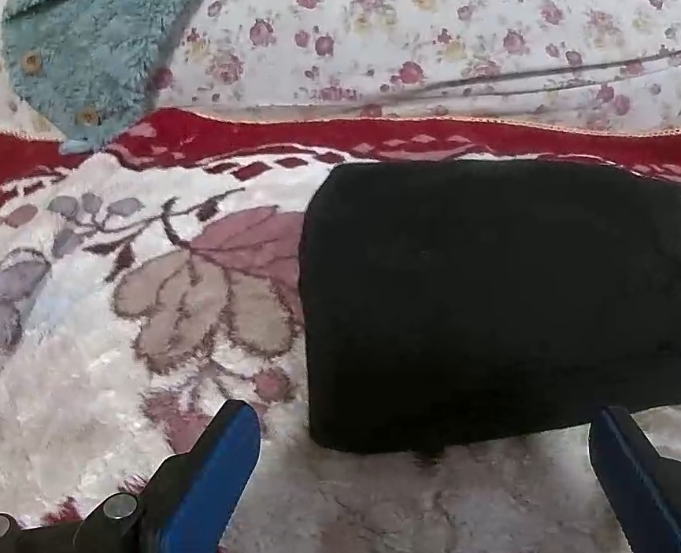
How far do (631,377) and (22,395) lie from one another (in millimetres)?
274

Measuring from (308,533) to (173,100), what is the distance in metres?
0.450

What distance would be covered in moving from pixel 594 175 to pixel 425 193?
9.1 cm

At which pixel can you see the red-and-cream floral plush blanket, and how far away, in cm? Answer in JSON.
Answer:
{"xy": [38, 326], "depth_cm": 23.1}

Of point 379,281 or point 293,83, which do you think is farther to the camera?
point 293,83

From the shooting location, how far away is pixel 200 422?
18.7cm

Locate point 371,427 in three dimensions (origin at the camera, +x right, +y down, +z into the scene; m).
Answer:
(0.010, 0.052, 0.162)

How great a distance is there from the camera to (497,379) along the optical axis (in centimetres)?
15.5

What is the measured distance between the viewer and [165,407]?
0.635ft

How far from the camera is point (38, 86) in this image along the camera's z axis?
45.0 centimetres

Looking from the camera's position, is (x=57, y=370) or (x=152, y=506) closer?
(x=152, y=506)

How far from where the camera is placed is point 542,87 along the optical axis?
452 millimetres

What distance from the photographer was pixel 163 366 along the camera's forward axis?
211 millimetres

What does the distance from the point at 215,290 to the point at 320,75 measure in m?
0.299

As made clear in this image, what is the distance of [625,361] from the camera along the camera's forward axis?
0.505 feet

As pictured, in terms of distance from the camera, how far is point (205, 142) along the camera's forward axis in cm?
43.2

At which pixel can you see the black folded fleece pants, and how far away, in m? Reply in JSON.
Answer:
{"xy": [510, 318], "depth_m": 0.165}

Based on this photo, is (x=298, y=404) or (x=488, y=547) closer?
(x=488, y=547)

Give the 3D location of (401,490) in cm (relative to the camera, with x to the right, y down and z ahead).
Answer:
(2.1, 8.1, 17.1)
